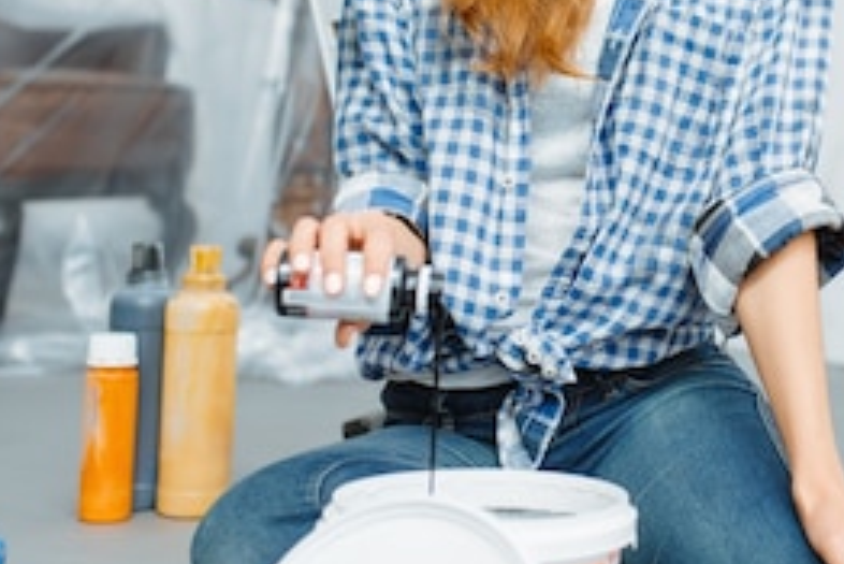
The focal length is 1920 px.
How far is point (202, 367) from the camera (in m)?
1.792
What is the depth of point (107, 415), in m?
1.757
